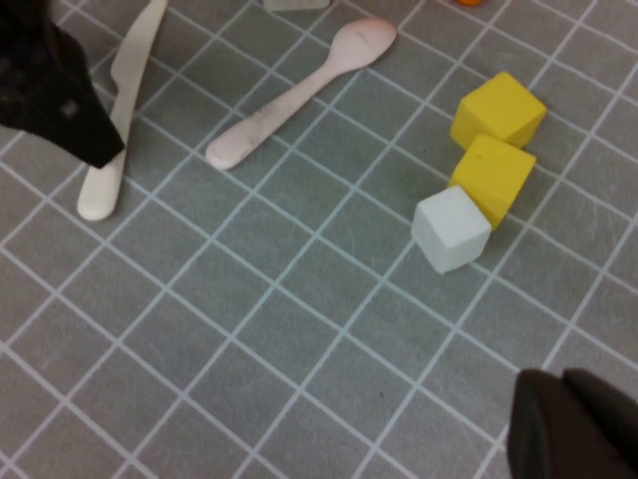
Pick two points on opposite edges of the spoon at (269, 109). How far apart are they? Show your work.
Actual size ≈ 15.9 cm
Edges: (206, 158), (387, 21)
Apparent size = √((387 − 206)² + (158 − 21)²) = 227 px
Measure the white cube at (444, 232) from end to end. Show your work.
Actual size ≈ 4.0 cm
Edges: (421, 248), (479, 210)
Apparent size = √((479 − 421)² + (248 − 210)²) = 69 px
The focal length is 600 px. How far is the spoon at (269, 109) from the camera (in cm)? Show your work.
Distance = focal length × actual size ÷ apparent size = 600 × 15.9 ÷ 227 = 42.0 cm
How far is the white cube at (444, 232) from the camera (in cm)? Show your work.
Distance = focal length × actual size ÷ apparent size = 600 × 4.0 ÷ 69 = 34.8 cm
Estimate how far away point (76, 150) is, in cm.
34.6
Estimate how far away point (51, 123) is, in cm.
32.2
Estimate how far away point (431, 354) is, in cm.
34.0
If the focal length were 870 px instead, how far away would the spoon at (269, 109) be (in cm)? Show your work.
Distance = focal length × actual size ÷ apparent size = 870 × 15.9 ÷ 227 = 60.9 cm
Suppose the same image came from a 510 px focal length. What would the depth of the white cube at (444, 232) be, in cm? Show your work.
Distance = focal length × actual size ÷ apparent size = 510 × 4.0 ÷ 69 = 29.6 cm
